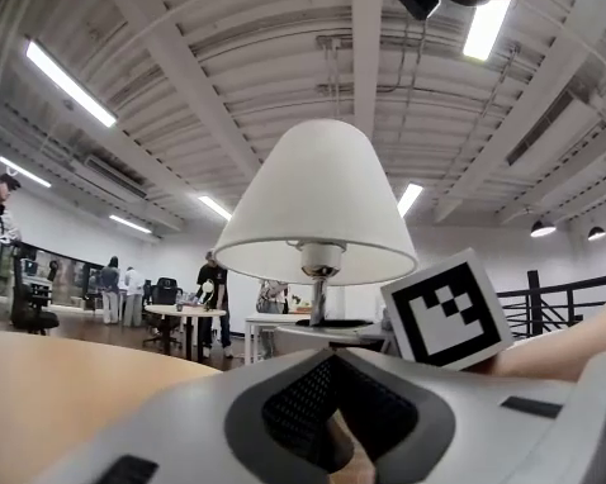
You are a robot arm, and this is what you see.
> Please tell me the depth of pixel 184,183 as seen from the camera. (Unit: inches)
131 in.
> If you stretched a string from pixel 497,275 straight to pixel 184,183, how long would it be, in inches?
265 in.
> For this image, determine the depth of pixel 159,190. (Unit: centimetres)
352 cm.
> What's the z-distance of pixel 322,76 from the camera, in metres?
1.52 m.
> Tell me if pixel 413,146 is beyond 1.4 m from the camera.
Yes.
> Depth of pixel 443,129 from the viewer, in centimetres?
180 cm.
